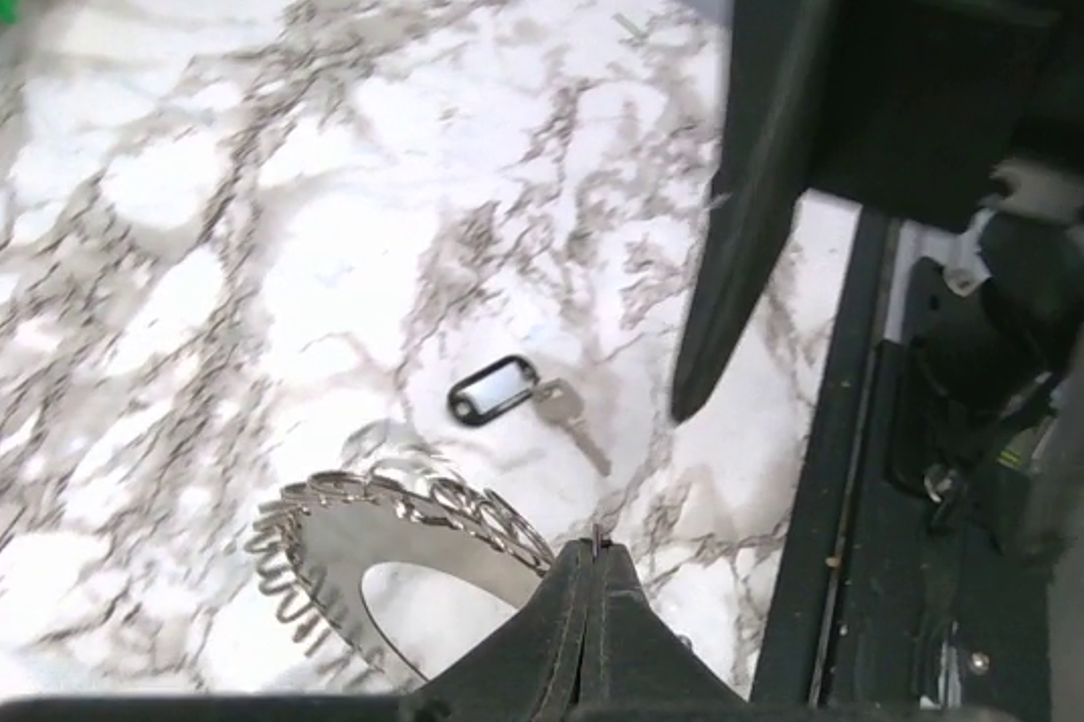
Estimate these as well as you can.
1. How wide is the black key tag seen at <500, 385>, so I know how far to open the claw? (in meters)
0.022
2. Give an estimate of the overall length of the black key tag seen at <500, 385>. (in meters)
0.046
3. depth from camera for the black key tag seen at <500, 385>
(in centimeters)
36.7
